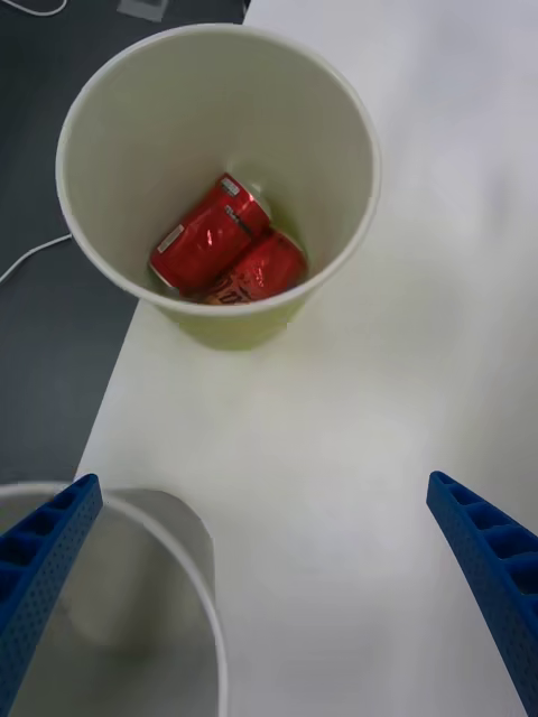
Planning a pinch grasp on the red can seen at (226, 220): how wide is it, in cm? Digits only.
6
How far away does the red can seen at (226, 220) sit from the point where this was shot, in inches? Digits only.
16
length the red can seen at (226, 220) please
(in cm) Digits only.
12
